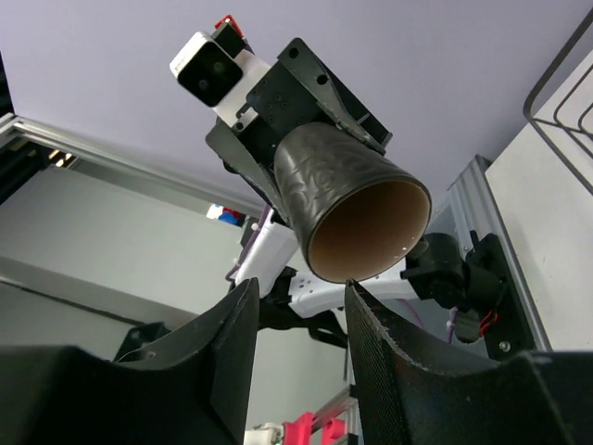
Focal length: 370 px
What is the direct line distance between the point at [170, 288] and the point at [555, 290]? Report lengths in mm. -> 2302 mm.
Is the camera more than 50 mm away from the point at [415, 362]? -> Yes.
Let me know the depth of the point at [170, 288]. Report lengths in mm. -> 2391 mm.
